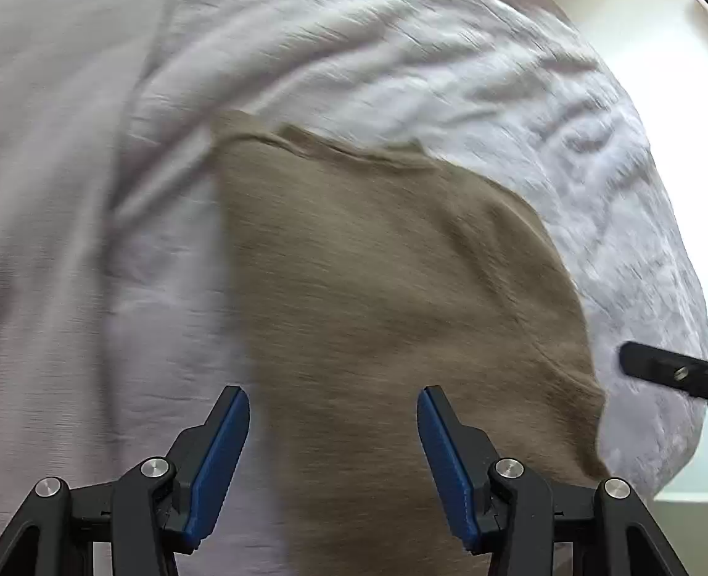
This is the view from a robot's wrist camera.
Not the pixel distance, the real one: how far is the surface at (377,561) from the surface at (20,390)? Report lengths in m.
0.214 metres

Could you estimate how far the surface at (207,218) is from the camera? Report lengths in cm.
22.0 centimetres

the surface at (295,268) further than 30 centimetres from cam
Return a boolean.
false

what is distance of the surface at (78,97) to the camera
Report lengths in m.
0.201 metres

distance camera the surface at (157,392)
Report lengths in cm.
18.1 centimetres

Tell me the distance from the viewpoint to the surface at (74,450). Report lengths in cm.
14.4 centimetres

